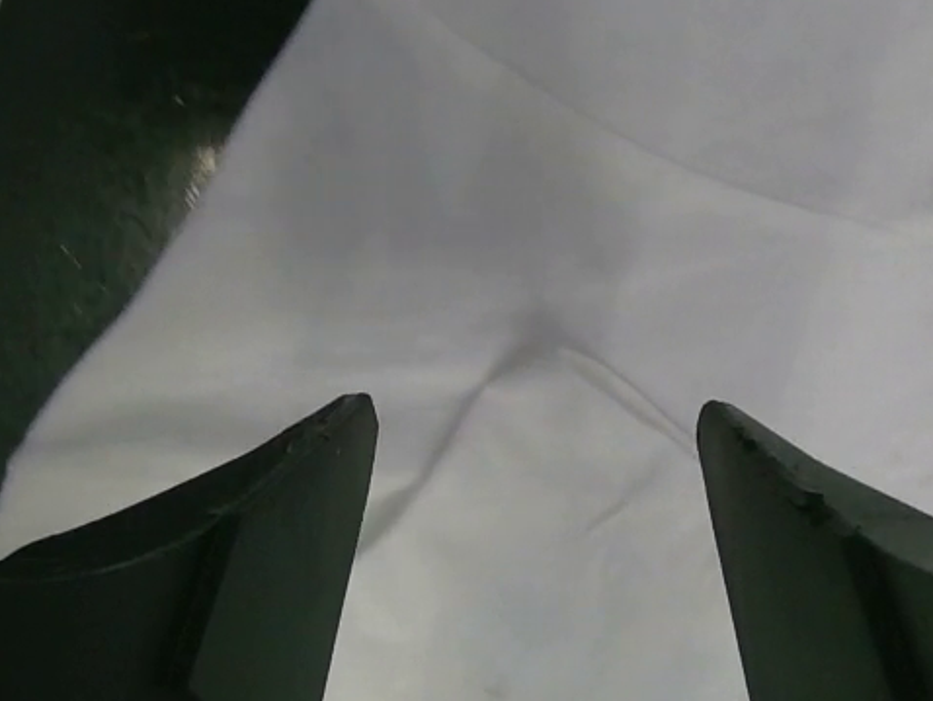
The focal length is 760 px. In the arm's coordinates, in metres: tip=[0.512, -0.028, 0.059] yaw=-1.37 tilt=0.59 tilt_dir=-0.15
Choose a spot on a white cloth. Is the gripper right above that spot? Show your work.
White cloth: at (631, 133)
Going straight down, the gripper lands at: (501, 345)
Offset right in the image ≈ 0.031 m
Offset up in the image ≈ 0.051 m
Image right, in the arm's axes = (cos(yaw), sin(yaw)) = (cos(-1.37), sin(-1.37)) = (0.199, -0.980)
Image up, in the arm's axes = (-sin(yaw), cos(yaw)) = (0.980, 0.199)
Move = offset right × image right + offset up × image up = 0.031 × (0.199, -0.980) + 0.051 × (0.980, 0.199) = (0.056, -0.020) m
Target = tip + move = (0.512, -0.028) + (0.056, -0.020) = (0.568, -0.048) m
Length of the move = √(0.056² + (-0.020)²) = 0.059 m
Lined up (within 0.02 m)? 0.059 ≥ 0.02, so no
